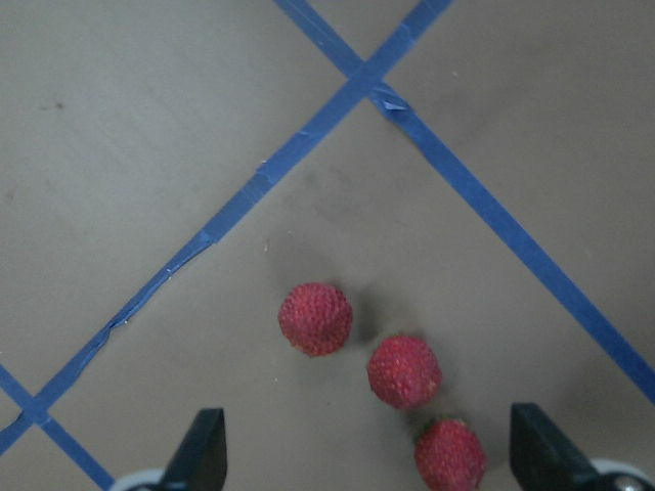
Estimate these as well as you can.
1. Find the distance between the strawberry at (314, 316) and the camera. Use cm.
19.2 centimeters.
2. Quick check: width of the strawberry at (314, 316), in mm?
31 millimeters.
